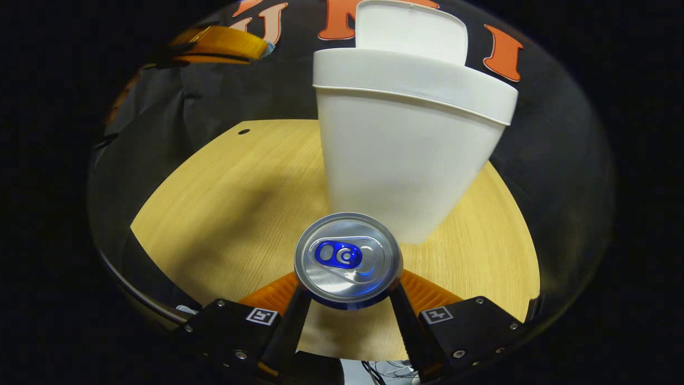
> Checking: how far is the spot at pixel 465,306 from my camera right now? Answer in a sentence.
The depth at the spot at pixel 465,306 is 0.055 m.
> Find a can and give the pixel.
348,260
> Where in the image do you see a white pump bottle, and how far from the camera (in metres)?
I'd need a view that shows the white pump bottle, and this one doesn't.
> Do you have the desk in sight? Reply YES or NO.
YES
